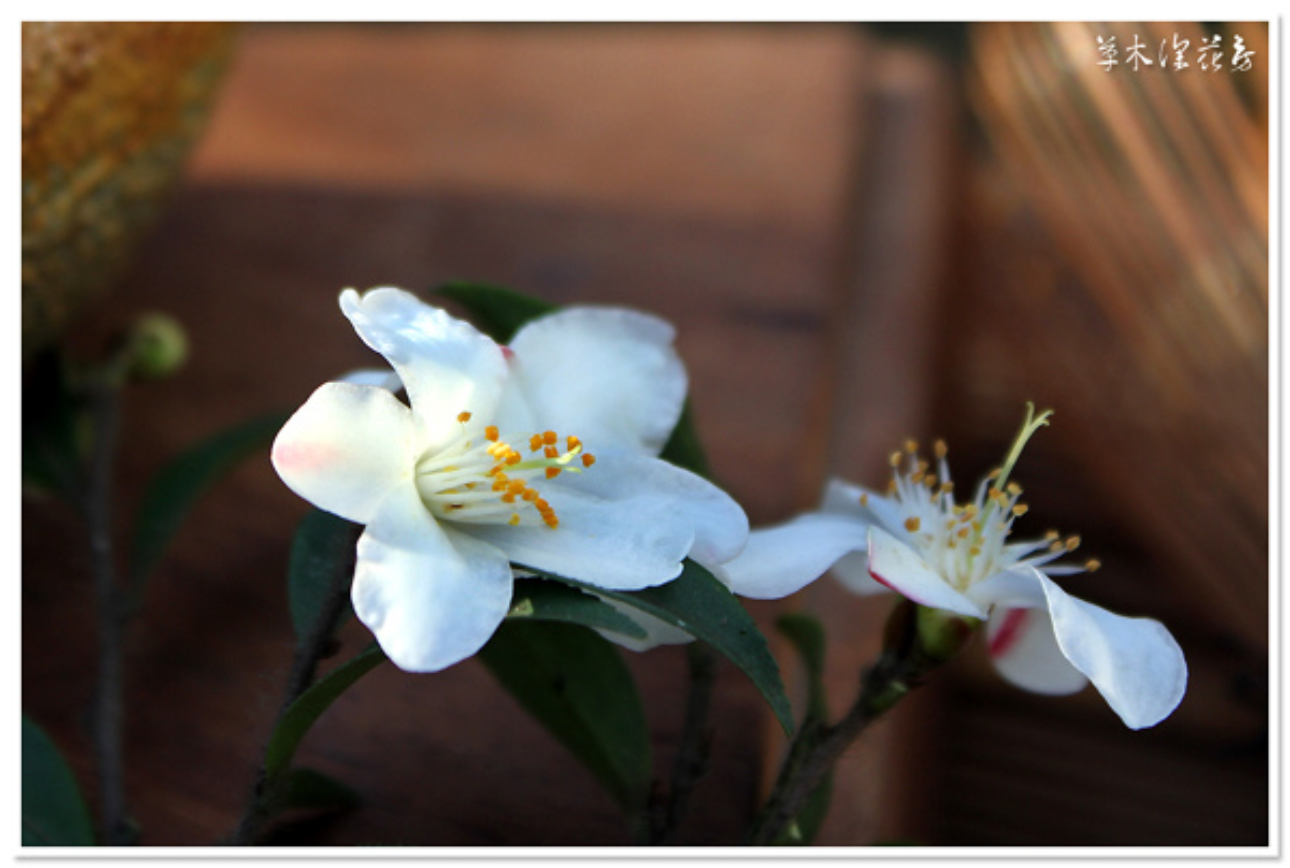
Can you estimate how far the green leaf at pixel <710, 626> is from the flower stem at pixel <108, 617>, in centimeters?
7.5 cm
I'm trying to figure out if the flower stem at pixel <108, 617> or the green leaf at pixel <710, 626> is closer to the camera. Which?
The green leaf
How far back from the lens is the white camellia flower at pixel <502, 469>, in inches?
5.7 in
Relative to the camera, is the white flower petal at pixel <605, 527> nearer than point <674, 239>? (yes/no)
Yes
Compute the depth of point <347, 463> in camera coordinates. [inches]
5.4 in
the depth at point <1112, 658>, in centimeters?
14.1 cm
